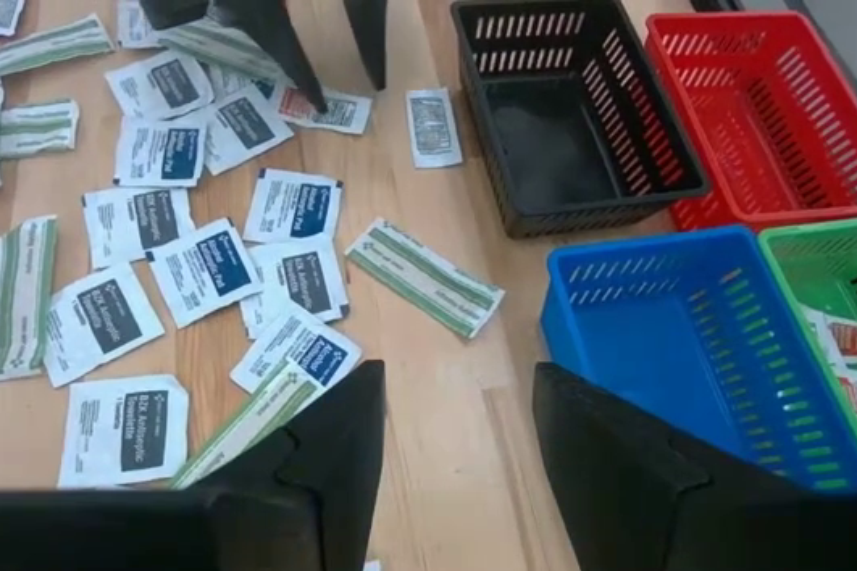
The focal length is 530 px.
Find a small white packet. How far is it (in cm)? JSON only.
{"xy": [125, 449], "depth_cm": 24.7}
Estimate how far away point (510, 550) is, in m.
0.25
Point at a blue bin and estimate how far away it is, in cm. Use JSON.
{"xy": [670, 323], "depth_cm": 30.1}
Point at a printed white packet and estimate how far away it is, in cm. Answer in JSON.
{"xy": [104, 321], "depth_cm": 27.1}
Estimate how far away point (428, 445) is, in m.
0.26
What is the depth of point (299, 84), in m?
0.32
